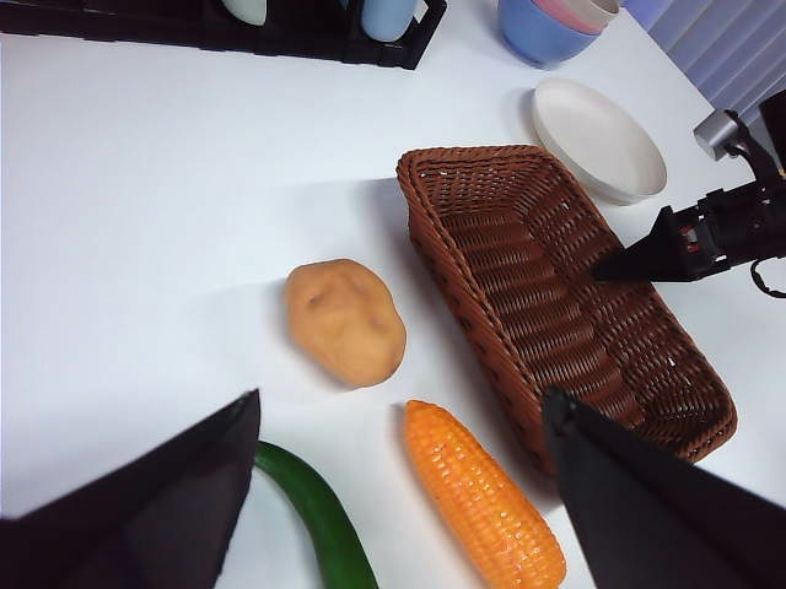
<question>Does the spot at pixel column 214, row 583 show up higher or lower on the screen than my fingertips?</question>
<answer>lower</answer>
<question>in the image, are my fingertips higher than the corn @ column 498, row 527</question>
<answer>yes</answer>
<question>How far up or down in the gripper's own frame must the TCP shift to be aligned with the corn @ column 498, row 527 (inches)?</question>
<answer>6 inches down</answer>
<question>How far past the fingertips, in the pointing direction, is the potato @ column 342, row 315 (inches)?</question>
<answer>approximately 8 inches</answer>
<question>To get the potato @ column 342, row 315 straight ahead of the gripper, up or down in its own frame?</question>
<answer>down</answer>
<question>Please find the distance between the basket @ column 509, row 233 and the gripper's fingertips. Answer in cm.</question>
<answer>approximately 40 centimetres</answer>
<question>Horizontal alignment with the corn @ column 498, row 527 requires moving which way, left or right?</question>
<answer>right</answer>
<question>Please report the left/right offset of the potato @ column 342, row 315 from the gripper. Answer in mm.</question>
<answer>36 millimetres to the left</answer>
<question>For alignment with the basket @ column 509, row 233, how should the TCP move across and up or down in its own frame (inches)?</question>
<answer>4 inches to the right, 2 inches down</answer>
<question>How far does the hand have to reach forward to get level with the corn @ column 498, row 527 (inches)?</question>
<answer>approximately 5 inches</answer>
